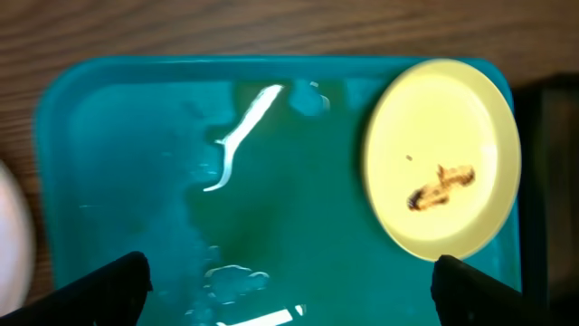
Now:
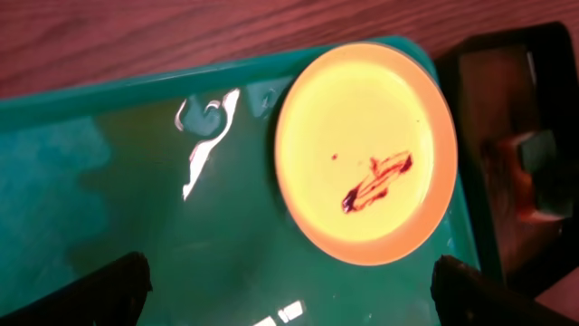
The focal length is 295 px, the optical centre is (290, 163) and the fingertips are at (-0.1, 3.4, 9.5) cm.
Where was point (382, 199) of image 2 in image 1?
[443, 205]
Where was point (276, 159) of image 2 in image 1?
[363, 149]
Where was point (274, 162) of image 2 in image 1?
[360, 151]
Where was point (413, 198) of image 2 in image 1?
[471, 211]
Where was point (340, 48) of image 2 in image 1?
[431, 61]
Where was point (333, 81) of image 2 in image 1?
[419, 90]
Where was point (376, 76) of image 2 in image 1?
[456, 92]
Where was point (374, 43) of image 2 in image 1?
[463, 63]
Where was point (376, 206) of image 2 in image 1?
[437, 210]
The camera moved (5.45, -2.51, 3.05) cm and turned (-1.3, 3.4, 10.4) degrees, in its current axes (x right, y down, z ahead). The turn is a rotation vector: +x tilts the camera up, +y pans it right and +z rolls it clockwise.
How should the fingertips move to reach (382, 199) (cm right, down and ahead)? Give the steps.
In image 1: (443, 205)
Lens distortion: small
Without the rotation = (443, 205) rotated by (1.3, -3.4, -10.4) degrees = (425, 171)
Shift in x = 425 − 382 = 43 px
Pixels from centre = 425 − 290 = 135 px
Depth = (focal length × move right − pixels from centre × move ahead) / shift = (295 × 5.45 − 135 × 3.05) / 43 = (1607.75 − 411.75) / 43 = 1196 / 43 = 27.8 cm
Right of the camera = (x − centre x) × depth / focal length = (382 − 290) × 27.8 / 295 = 8.7 cm
Down from the camera = (y − centre y) × depth / focal length = (199 − 163) × 27.8 / 295 = 3.4 cm
Offset = (right, down, depth) − fingertips = (8.7, 3.4, 27.8) − (-0.1, 3.4, 9.5) = (8.8, 0.0, 18.3) cm
Between the fingers? no
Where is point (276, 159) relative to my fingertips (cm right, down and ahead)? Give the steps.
In image 1: (363, 149)
Lens distortion: small
Without the rotation = (363, 149) rotated by (1.3, -3.4, -10.4) degrees = (341, 131)
Shift in x = 341 − 276 = 65 px
Pixels from centre = 341 − 290 = 51 px
Depth = (focal length × move right − pixels from centre × move ahead) / shift = (295 × 5.45 − 51 × 3.05) / 65 = (1607.75 − 155.55) / 65 = 1452.2 / 65 = 22.3 cm
Right of the camera = (x − centre x) × depth / focal length = (276 − 290) × 22.3 / 295 = -1.1 cm
Down from the camera = (y − centre y) × depth / focal length = (159 − 163) × 22.3 / 295 = -0.3 cm
Offset = (right, down, depth) − fingertips = (-1.1, -0.3, 22.3) − (-0.1, 3.4, 9.5) = (-1.0, -3.7, 12.8) cm
Between the fingers? no
